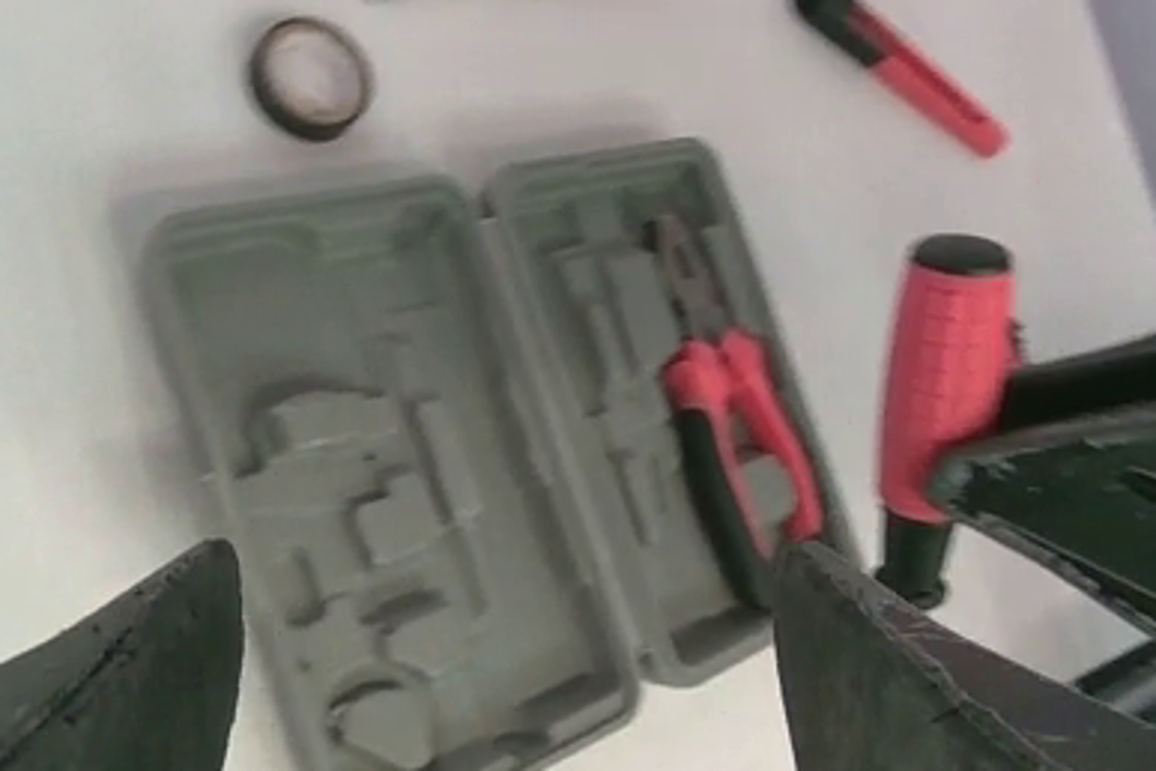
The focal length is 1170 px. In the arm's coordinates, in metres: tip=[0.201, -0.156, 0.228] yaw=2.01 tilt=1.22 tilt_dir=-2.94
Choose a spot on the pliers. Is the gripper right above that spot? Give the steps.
Pliers: pixel (715, 381)
Spot straight below the gripper: (96, 674)
Offset right in the image ~ 0.219 m
Offset up in the image ~ 0.118 m
Image right, in the arm's axes = (cos(yaw), sin(yaw)) = (cos(2.01), sin(2.01)) = (-0.425, 0.905)
Image up, in the arm's axes = (-sin(yaw), cos(yaw)) = (-0.905, -0.425)
Move = offset right * image right + offset up * image up = 0.219 * (-0.425, 0.905) + 0.118 * (-0.905, -0.425) = (-0.200, 0.148) m
Goal = tip + move = (0.201, -0.156) + (-0.200, 0.148) = (0.001, -0.008) m
Length of the move = sqrt((-0.200)**2 + 0.148**2) = 0.249 m
Lined up (within 0.02 m)? 0.249 >= 0.02, so no
